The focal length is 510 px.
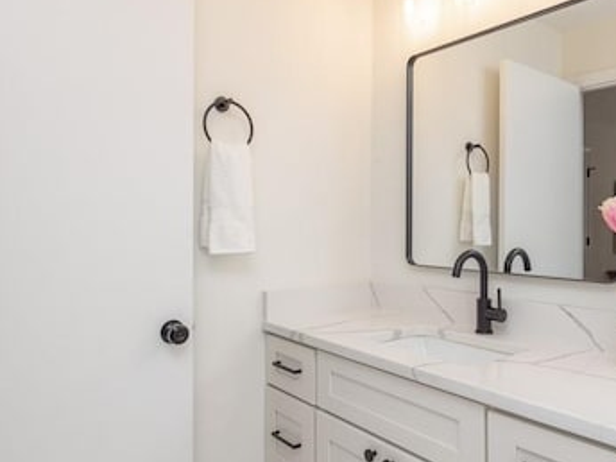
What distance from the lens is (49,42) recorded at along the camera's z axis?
1283 mm

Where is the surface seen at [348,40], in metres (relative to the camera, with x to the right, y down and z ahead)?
(0.17, -0.77, 2.04)

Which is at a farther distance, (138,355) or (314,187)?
(314,187)

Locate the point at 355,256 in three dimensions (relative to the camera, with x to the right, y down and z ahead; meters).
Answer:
(0.20, 0.10, 2.08)

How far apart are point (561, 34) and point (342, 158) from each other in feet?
2.89

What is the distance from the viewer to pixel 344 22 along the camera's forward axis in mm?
2022

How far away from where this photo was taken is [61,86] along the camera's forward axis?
130cm

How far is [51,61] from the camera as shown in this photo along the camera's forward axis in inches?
50.6

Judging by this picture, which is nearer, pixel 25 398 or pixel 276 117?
pixel 25 398

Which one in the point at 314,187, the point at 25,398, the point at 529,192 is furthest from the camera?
the point at 314,187

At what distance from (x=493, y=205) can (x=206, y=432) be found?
1198mm

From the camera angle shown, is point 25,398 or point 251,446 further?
point 251,446

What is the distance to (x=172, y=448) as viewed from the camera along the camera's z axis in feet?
4.96

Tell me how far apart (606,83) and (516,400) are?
92 cm

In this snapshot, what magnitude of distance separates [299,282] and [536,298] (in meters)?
0.81

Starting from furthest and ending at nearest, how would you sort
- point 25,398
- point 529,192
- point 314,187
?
point 314,187, point 529,192, point 25,398

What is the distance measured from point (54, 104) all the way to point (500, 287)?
1.39m

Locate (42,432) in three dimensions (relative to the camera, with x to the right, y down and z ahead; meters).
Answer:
(-0.66, 0.50, 1.32)

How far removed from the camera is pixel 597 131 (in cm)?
138

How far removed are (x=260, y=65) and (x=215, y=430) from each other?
4.08 feet

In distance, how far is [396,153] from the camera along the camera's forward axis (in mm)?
2023

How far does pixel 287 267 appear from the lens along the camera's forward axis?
1.86 metres

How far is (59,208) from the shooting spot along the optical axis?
51.5 inches
